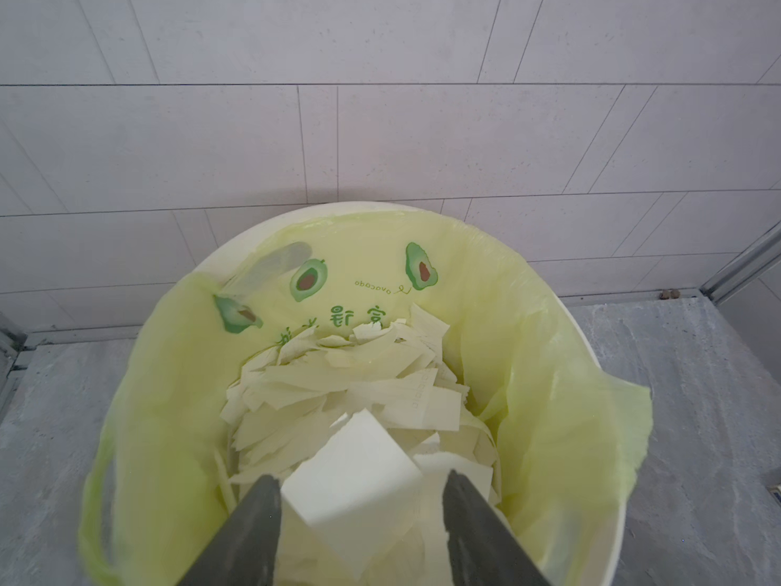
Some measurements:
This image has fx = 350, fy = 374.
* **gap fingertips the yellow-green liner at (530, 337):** 17 centimetres.
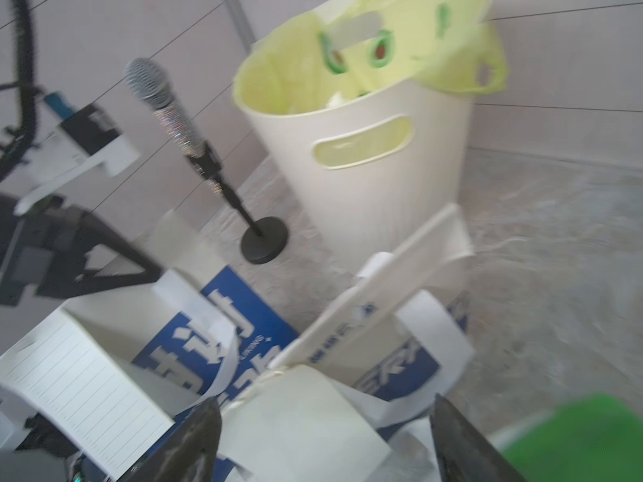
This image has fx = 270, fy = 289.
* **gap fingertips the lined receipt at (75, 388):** 28 centimetres.
